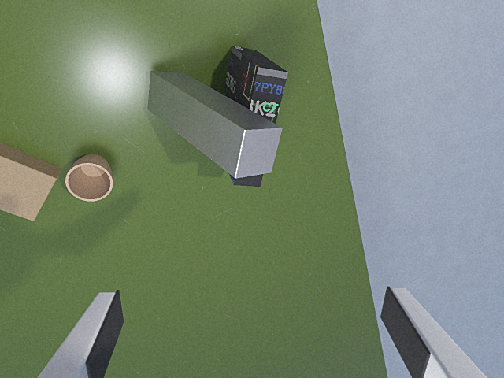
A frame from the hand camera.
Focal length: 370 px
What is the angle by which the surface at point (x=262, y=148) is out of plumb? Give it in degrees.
66°.
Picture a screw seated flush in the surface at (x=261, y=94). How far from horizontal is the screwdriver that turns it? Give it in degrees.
90°.
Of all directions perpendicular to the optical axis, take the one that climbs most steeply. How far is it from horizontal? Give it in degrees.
34°.
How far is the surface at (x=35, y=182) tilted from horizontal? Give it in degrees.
0°.
